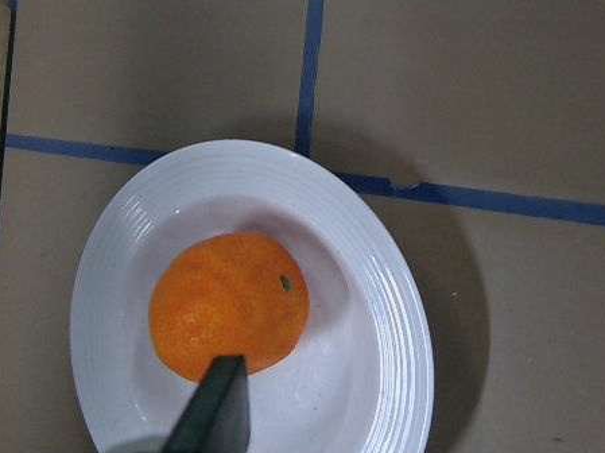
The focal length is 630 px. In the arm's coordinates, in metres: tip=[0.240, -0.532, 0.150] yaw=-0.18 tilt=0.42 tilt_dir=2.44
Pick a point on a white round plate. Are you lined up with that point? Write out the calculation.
White round plate: at (348, 397)
Spot straight below the gripper: (530, 284)
Offset right in the picture: about -0.094 m
Offset up in the picture: about -0.058 m
Picture right, in the arm's axes = (cos(yaw), sin(yaw)) = (cos(-0.18), sin(-0.18)) = (0.984, -0.179)
Picture up, in the arm's axes = (-sin(yaw), cos(yaw)) = (0.179, 0.984)
Move = offset right * picture right + offset up * picture up = -0.094 * (0.984, -0.179) + (-0.058) * (0.179, 0.984) = (-0.103, -0.040) m
Target = tip + move = (0.240, -0.532) + (-0.103, -0.040) = (0.137, -0.572) m
Length of the move = sqrt((-0.103)^2 + (-0.040)^2) = 0.110 m
Lined up (within 0.02 m)? 0.110 >= 0.02, so no
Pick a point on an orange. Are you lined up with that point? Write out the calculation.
Orange: at (231, 295)
Spot straight below the gripper: (530, 284)
Offset right in the picture: about -0.125 m
Offset up in the picture: about 0.001 m
Picture right, in the arm's axes = (cos(yaw), sin(yaw)) = (cos(-0.18), sin(-0.18)) = (0.984, -0.179)
Picture up, in the arm's axes = (-sin(yaw), cos(yaw)) = (0.179, 0.984)
Move = offset right * picture right + offset up * picture up = -0.125 * (0.984, -0.179) + 0.001 * (0.179, 0.984) = (-0.123, 0.023) m
Target = tip + move = (0.240, -0.532) + (-0.123, 0.023) = (0.117, -0.509) m
Length of the move = sqrt((-0.123)^2 + 0.023^2) = 0.125 m
Lined up (within 0.02 m)? 0.125 >= 0.02, so no
